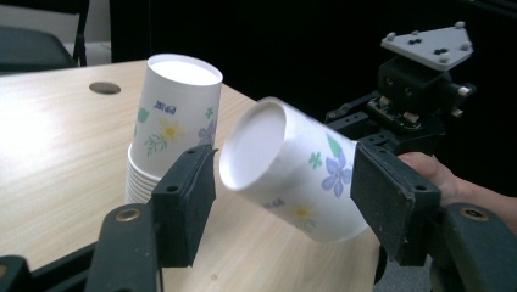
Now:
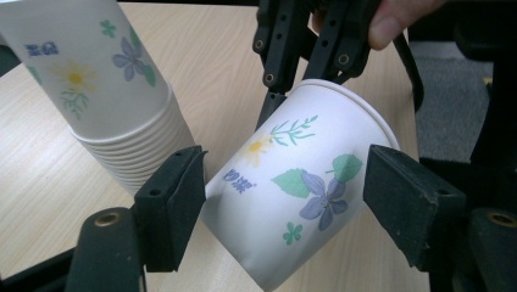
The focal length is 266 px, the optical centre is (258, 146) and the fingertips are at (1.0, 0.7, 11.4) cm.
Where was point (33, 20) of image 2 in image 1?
[176, 92]
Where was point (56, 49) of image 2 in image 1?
[174, 112]
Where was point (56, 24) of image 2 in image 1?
[186, 100]
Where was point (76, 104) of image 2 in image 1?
[155, 145]
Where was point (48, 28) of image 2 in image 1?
[179, 99]
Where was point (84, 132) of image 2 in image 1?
[142, 164]
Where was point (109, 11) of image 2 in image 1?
[215, 103]
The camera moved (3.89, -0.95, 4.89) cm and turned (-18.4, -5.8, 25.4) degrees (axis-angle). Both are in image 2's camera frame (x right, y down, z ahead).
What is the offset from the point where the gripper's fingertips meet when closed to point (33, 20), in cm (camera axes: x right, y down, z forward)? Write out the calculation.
Match in image 1: (176, 92)
Lens distortion: small
With the camera's turn undone = (176, 92) rotated by (18.4, 5.8, -25.4) degrees = (162, 40)
Disparity in x = 162 − 33 = 129 px
Pixels from centre = 162 − 258 = -96 px
Depth = (focal length × move right − pixels from centre × move ahead) / disparity = (266 × 3.89 − (-96) × 4.89) / 129 = (1034.74 − (-469.44)) / 129 = 1504.18 / 129 = 11.7 cm
Right of the camera = (x − centre x) × depth / focal length = (33 − 258) × 11.7 / 266 = -9.9 cm
Down from the camera = (y − centre y) × depth / focal length = (20 − 146) × 11.7 / 266 = -5.5 cm
From the fingertips = (right, down, depth) − fingertips = (-9.9, -5.5, 11.7) − (1.0, 0.7, 11.4) = (-10.9, -6.2, 0.3) cm
Between the fingers? no
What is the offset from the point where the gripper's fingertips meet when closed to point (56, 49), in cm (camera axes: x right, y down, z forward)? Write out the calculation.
Match in image 1: (174, 112)
Lens distortion: small
With the camera's turn undone = (174, 112) rotated by (18.4, 5.8, -25.4) degrees = (171, 61)
Disparity in x = 171 − 56 = 115 px
Pixels from centre = 171 − 258 = -87 px
Depth = (focal length × move right − pixels from centre × move ahead) / disparity = (266 × 3.89 − (-87) × 4.89) / 115 = (1034.74 − (-425.43)) / 115 = 1460.17 / 115 = 12.7 cm
Right of the camera ≈ -9.8 cm
Down from the camera ≈ -4.7 cm
From the fingertips = (right, down, depth) − fingertips = (-9.8, -4.7, 12.7) − (1.0, 0.7, 11.4) = (-10.8, -5.4, 1.3) cm
Between the fingers? no
